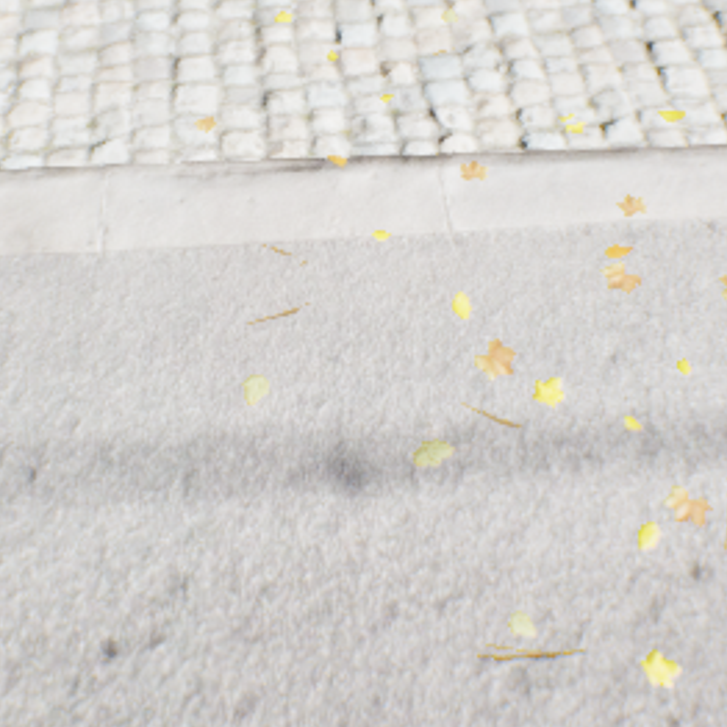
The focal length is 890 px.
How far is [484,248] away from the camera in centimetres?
337

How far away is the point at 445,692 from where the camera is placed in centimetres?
265

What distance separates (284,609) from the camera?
2722 millimetres

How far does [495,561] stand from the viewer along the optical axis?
2827 millimetres

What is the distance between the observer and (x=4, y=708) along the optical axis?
255 cm

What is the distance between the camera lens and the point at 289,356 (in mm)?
3105

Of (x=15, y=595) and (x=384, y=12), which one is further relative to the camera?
(x=384, y=12)

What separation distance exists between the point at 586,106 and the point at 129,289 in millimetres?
2065

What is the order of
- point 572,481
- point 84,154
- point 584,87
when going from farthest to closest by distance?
point 584,87, point 84,154, point 572,481

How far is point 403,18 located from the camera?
3.90 metres

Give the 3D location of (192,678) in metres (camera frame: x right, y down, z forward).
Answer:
(-0.49, 0.86, 2.62)

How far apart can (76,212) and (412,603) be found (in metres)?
1.87

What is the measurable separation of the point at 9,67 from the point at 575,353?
2.63 meters

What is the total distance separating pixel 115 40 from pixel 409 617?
105 inches

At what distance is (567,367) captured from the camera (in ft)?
10.3

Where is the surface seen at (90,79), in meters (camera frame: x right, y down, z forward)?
(-1.18, -1.23, 3.62)

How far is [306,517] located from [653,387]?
1263 mm

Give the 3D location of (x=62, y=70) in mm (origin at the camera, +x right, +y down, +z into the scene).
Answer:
(-1308, -1272, 3637)

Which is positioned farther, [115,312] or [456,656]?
[115,312]

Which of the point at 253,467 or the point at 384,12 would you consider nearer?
the point at 253,467

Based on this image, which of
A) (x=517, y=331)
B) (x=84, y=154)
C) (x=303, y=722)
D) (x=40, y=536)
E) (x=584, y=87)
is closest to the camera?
(x=303, y=722)

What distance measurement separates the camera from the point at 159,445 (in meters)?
2.92

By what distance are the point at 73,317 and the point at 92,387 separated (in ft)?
0.96
